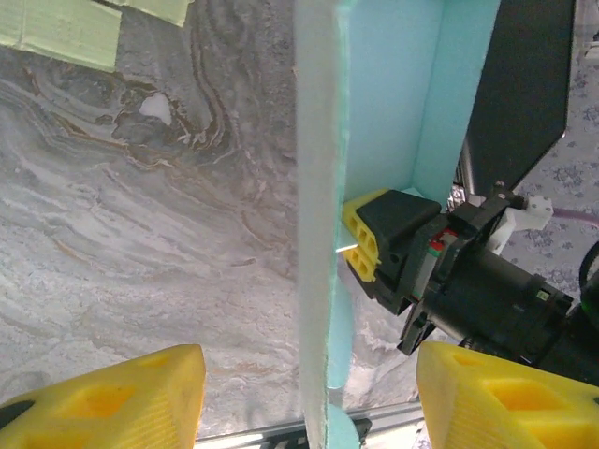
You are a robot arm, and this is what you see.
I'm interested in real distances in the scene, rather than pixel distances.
Q: Judging from the image, how far is pixel (x=460, y=106) from pixel (x=252, y=154)?
A: 6.2 in
Q: pixel (x=460, y=106) vs pixel (x=340, y=390), which is further away
A: Pixel (x=340, y=390) is deeper.
Q: How far off is pixel (x=80, y=153) from whoever took this picture?
A: 9.0 in or so.
Q: What's the spatial distance between pixel (x=363, y=85) and pixel (x=28, y=408)?
A: Around 9.0 in.
Q: Report the depth value at pixel (x=363, y=85).
A: I'd say 9.3 in.
Q: what is distance of pixel (x=252, y=154) to the camera
A: Roughly 11.8 in from the viewpoint.
